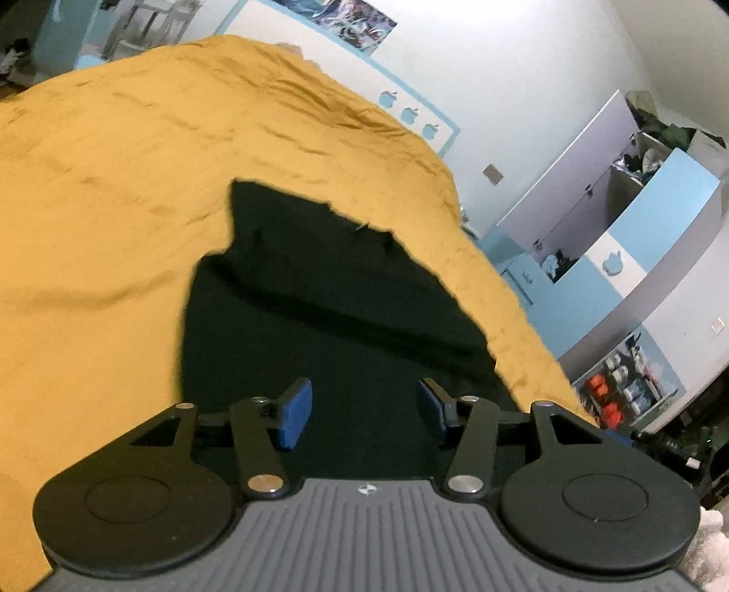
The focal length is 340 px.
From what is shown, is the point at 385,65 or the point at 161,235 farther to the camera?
the point at 385,65

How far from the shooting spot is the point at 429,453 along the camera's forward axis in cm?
31.6

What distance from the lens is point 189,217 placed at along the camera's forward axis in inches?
14.35

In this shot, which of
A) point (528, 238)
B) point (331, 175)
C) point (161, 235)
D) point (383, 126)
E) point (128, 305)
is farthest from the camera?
point (528, 238)

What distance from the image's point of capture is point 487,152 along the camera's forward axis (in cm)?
211.5

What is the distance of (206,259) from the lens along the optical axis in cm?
32.5

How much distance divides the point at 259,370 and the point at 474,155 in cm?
232.1

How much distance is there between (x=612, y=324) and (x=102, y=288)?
2.22 metres

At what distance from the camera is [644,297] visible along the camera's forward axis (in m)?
1.54

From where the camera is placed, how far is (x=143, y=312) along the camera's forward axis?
22.8cm

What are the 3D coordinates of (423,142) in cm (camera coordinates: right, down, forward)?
(33.3, -98.7, 182.4)

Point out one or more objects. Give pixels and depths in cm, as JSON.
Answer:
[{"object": "blue-trimmed headboard", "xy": [410, 114], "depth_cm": 183.4}, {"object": "mustard-yellow bedspread", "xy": [114, 205], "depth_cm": 27.6}, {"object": "black garment", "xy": [319, 292], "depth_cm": 42.5}]

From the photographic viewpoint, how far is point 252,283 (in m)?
0.35

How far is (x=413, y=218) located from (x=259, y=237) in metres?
0.76

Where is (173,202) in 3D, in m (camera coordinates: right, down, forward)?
(-0.241, -0.131, 0.357)

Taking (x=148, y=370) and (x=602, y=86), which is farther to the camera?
(x=602, y=86)

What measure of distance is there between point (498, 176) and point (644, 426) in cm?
199.1

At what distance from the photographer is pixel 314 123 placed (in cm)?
128.3
